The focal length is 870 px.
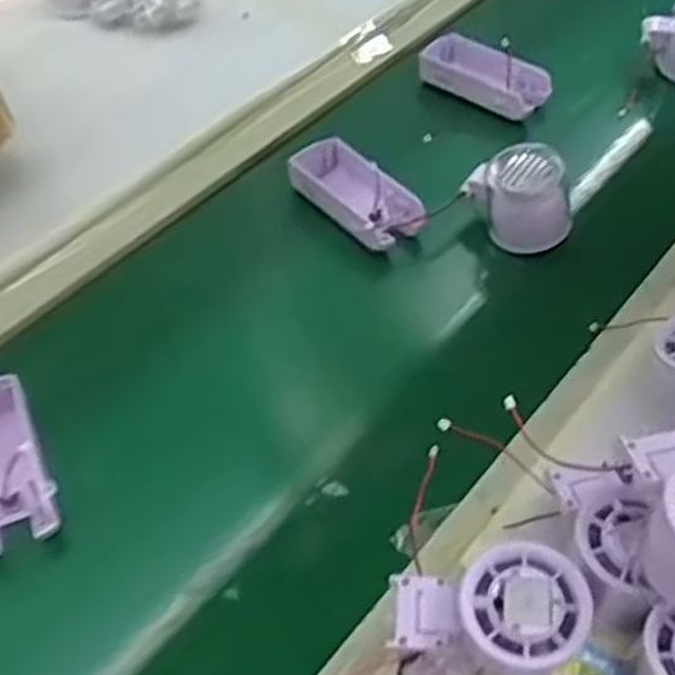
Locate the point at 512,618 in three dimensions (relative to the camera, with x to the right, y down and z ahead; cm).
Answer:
(7.7, 12.4, 37.0)

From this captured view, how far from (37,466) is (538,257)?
0.370 meters

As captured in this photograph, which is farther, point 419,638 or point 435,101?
point 435,101

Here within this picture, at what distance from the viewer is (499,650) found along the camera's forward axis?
36.5 centimetres

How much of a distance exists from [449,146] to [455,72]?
0.079 metres

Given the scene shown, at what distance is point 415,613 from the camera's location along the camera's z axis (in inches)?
15.48

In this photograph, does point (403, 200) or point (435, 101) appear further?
point (435, 101)

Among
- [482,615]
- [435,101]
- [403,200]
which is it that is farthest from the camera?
[435,101]

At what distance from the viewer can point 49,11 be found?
809mm

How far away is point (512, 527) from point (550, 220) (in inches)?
9.56

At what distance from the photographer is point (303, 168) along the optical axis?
66.3cm

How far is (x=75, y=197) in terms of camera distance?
2.277 ft

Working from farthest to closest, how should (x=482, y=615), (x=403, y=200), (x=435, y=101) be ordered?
(x=435, y=101), (x=403, y=200), (x=482, y=615)

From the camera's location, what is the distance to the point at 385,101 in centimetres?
75.7

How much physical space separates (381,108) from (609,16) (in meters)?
0.215

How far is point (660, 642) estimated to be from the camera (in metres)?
0.374

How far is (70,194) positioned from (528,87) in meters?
0.378

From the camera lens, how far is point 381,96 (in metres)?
0.759

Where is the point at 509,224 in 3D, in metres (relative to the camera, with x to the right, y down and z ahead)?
(0.122, -0.079, 0.617)

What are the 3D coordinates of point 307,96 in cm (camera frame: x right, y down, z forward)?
(-2.3, -19.7, 74.1)

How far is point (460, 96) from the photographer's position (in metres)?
0.739

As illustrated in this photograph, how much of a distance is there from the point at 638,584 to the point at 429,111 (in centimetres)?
47.5
